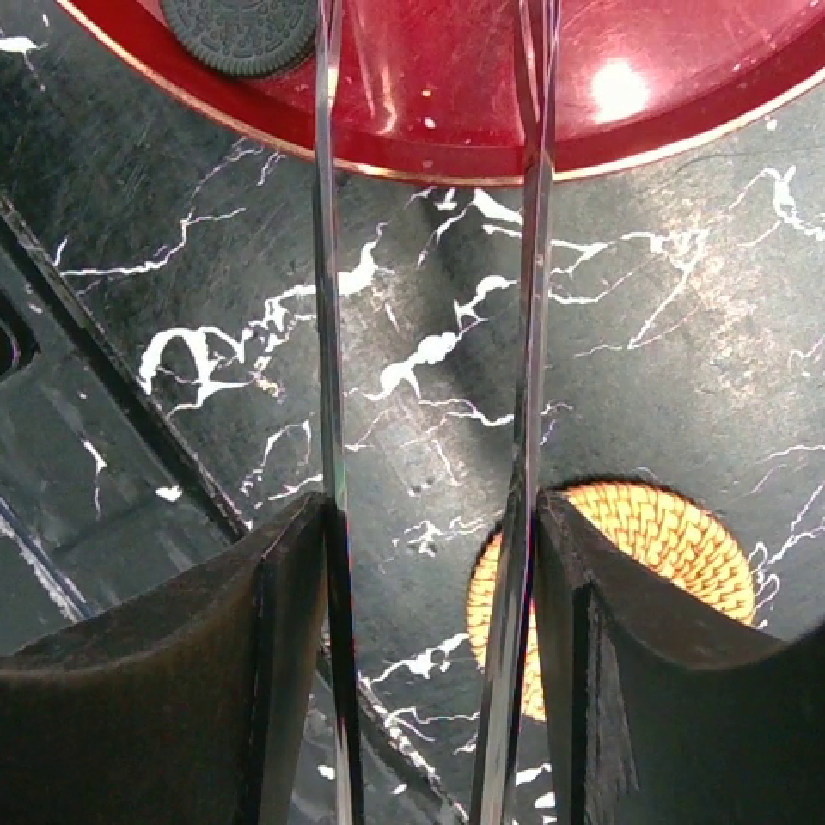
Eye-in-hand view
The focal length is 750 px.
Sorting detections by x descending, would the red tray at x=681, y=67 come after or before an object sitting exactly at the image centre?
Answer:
Before
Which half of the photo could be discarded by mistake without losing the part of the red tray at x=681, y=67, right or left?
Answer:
Left
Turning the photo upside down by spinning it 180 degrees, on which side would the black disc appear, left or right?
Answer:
Right
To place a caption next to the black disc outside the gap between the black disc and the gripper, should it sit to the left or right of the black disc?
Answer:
Left
